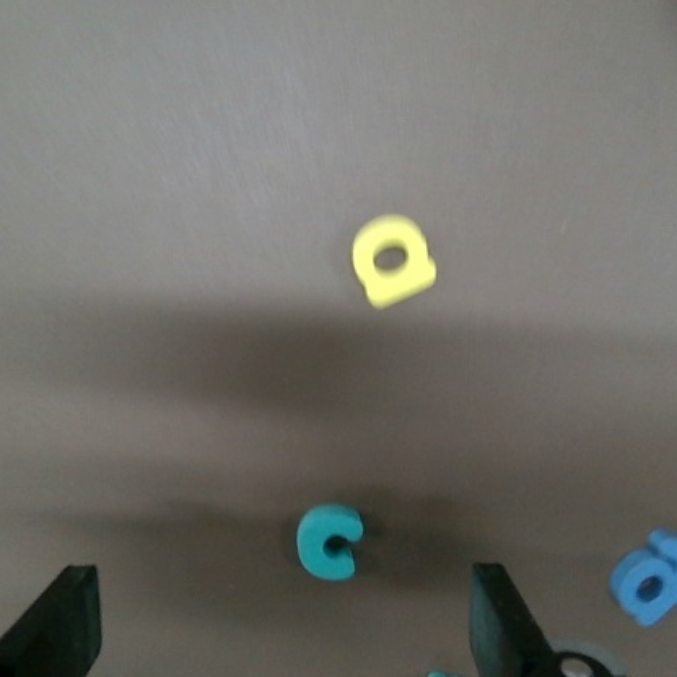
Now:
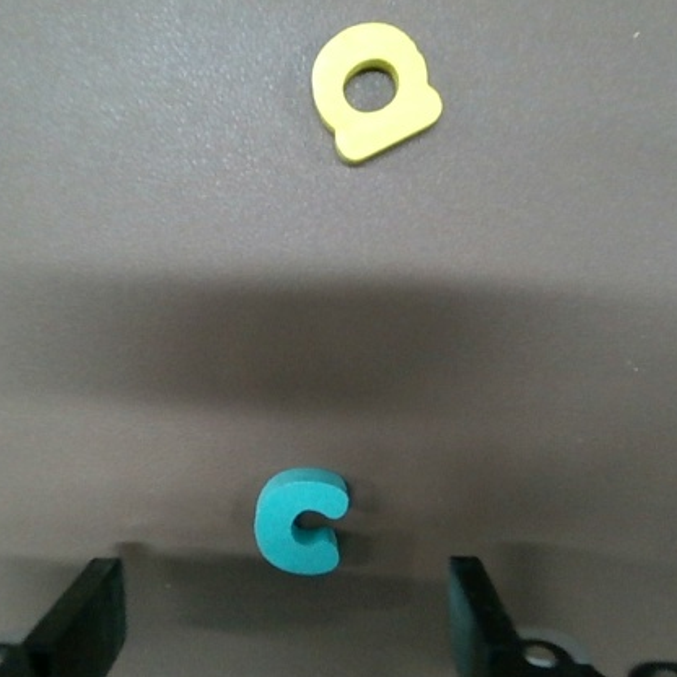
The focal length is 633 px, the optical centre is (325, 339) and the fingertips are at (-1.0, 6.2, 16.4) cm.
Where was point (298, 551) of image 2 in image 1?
[326, 562]
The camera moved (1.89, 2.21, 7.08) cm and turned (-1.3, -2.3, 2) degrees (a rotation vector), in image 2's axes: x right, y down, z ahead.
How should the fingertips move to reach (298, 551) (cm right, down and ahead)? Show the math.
In image 1: (326, 562)
Lens distortion: small
Corrected for the turn = (326, 562) rotated by (1.3, 2.3, -2) degrees = (359, 546)
Disparity in x = 359 − 298 = 61 px
Pixels from centre = 359 − 325 = 34 px
Depth = (focal length × move right − pixels from centre × move ahead) ÷ disparity = (633 × 1.89 − 34 × 7.08) ÷ 61 = (1196.37 − 240.72) ÷ 61 = 955.65 ÷ 61 = 15.7 cm
Right of the camera = (x − centre x) × depth ÷ focal length = (298 − 325) × 15.7 ÷ 633 = -0.7 cm
Down from the camera = (y − centre y) × depth ÷ focal length = (551 − 339) × 15.7 ÷ 633 = 5.3 cm
Offset = (right, down, depth) − fingertips = (-0.7, 5.3, 15.7) − (-1.0, 6.2, 16.4) = (0.3, -0.9, -0.7) cm
Would the fingertips close on that exact spot? yes
